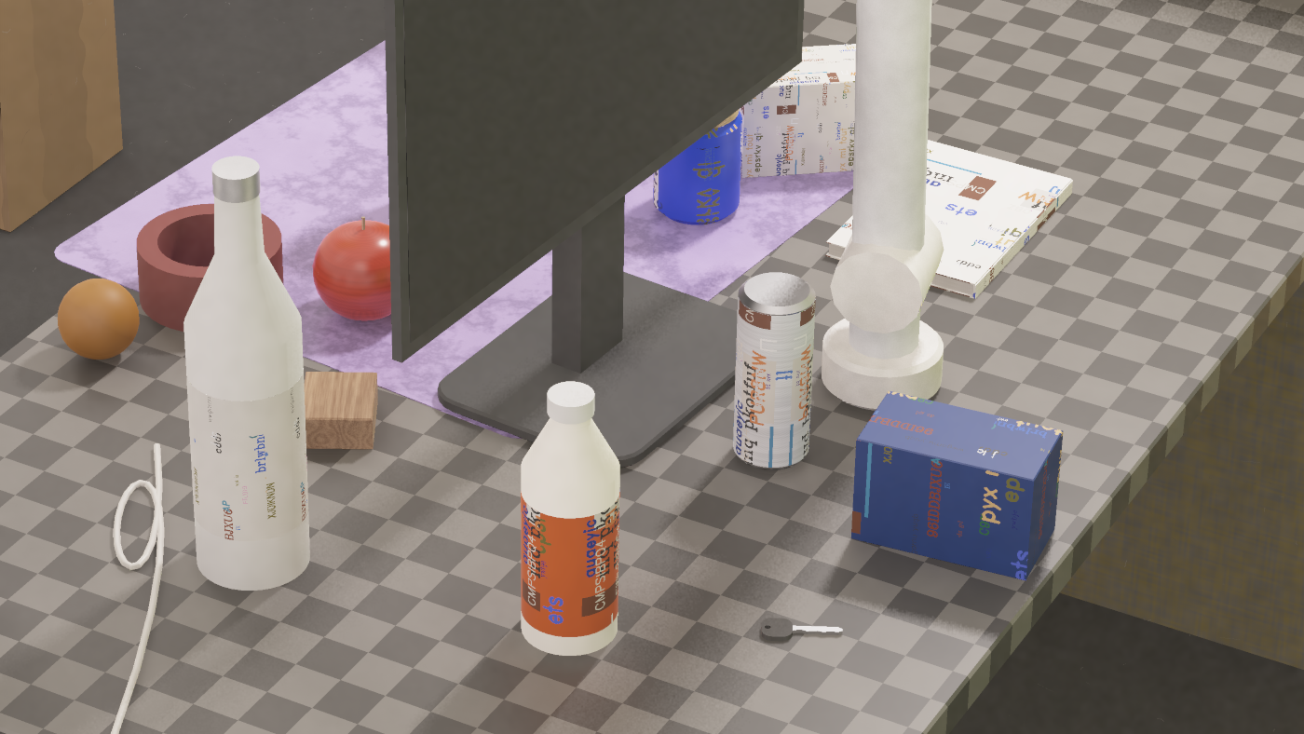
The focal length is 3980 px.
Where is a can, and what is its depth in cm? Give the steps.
Location: (773, 371)
Edge pixels: (769, 470), (777, 272)
Apparent size = √((777 - 769)² + (470 - 272)²) = 198 px
Real size ≈ 14.1 cm
Distance = focal length · real size / apparent size = 3980 · 14.1 / 198 = 283.4 cm
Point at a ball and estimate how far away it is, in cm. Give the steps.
Location: (98, 319)
Edge pixels: (98, 278), (98, 359)
Apparent size = 359 - 278 = 81 px
Real size ≈ 5.7 cm
Distance = focal length · real size / apparent size = 3980 · 5.7 / 81 = 280.1 cm
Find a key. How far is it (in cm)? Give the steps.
Location: (786, 630)
Edge pixels: (761, 629), (842, 629)
Apparent size = 842 - 761 = 81 px
Real size ≈ 5.3 cm
Distance = focal length · real size / apparent size = 3980 · 5.3 / 81 = 260.4 cm
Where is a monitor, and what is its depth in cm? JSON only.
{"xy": [554, 171], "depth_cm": 271.0}
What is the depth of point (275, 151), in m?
3.139
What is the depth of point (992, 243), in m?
3.013
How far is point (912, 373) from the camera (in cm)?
282.2
